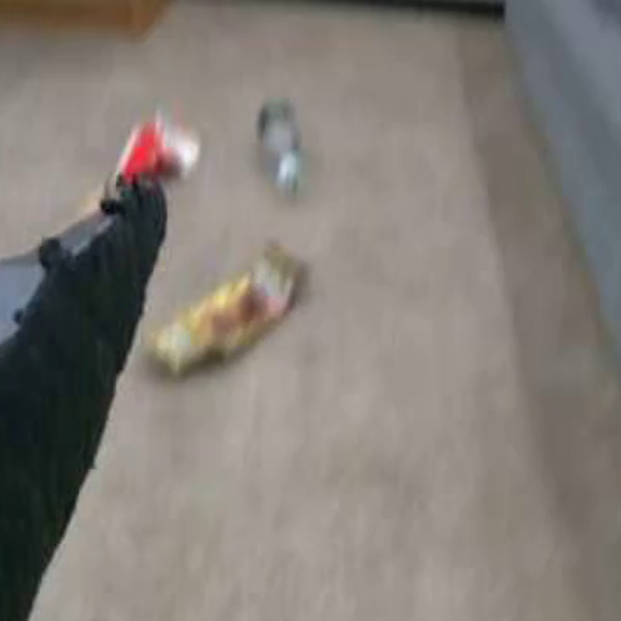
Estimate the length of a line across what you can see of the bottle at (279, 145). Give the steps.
True size ≈ 14.5 cm
Edges: (272, 100), (288, 193)
Size in pixels = sqrt((288 - 272)^2 + (193 - 100)^2) = 94 px
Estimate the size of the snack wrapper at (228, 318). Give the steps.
True size ≈ 20.3 cm
Edges: (166, 366), (303, 262)
Size in pixels = sqrt((303 - 166)^2 + (366 - 262)^2) = 172 px
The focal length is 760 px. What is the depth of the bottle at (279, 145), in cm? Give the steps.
Depth = focal length * true size / size in pixels = 760 * 14.5 / 94 = 117.2 cm
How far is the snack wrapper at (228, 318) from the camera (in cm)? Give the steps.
Depth = focal length * true size / size in pixels = 760 * 20.3 / 172 = 89.7 cm
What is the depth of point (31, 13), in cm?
158.5
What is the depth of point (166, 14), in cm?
173.3
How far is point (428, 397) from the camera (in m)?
0.805
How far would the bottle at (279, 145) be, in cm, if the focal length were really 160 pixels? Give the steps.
Depth = focal length * true size / size in pixels = 160 * 14.5 / 94 = 24.7 cm
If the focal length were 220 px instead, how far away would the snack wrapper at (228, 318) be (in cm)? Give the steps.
Depth = focal length * true size / size in pixels = 220 * 20.3 / 172 = 26.0 cm
